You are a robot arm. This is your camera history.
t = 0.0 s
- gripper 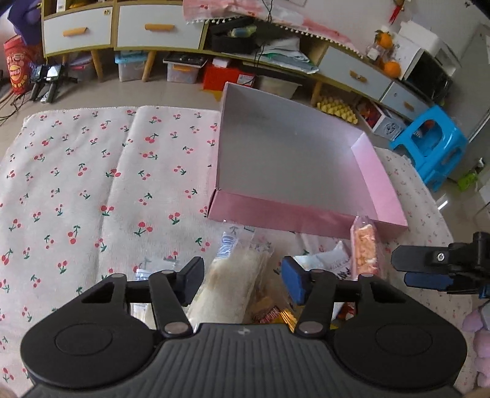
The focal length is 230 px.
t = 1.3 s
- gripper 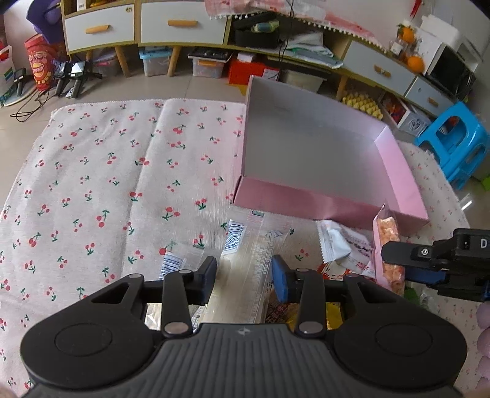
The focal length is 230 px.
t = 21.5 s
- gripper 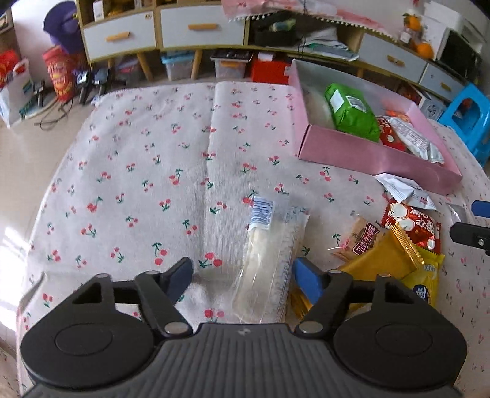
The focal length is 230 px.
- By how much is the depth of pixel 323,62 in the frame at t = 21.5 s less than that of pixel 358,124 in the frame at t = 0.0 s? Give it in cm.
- 36.8 cm
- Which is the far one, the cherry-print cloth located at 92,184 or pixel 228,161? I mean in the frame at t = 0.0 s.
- Pixel 228,161
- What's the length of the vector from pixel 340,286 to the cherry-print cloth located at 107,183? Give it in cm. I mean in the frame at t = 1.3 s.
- About 24.3 cm
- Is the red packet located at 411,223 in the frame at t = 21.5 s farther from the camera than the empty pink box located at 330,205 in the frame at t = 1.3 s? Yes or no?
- No
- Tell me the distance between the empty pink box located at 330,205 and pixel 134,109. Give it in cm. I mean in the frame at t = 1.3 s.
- About 30.0 cm
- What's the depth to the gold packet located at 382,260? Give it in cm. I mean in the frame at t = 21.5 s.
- About 14.2 cm
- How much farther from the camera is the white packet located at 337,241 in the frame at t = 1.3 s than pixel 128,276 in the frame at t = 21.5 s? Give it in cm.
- 7.2 cm
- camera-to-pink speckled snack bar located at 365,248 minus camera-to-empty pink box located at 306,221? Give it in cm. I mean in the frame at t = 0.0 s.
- About -3.9 cm
